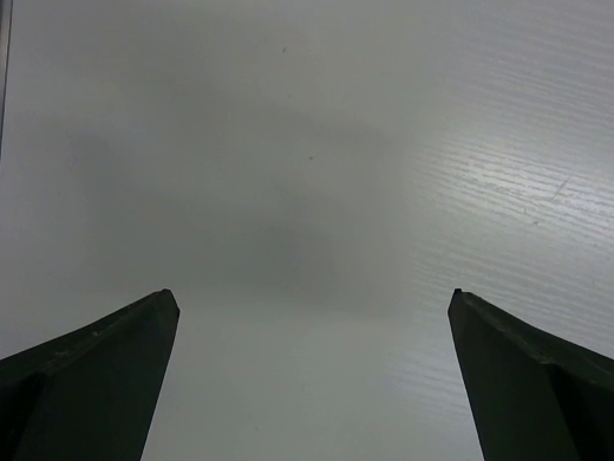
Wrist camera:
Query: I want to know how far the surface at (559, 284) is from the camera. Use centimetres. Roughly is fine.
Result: Approximately 23 cm.
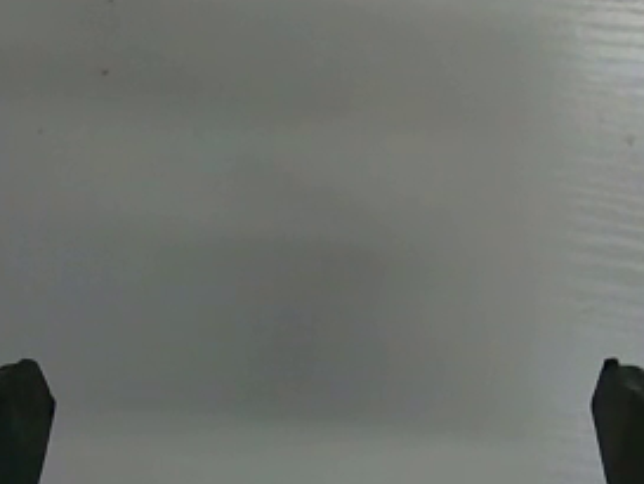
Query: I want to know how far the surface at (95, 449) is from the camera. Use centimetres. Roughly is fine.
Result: Approximately 24 cm.
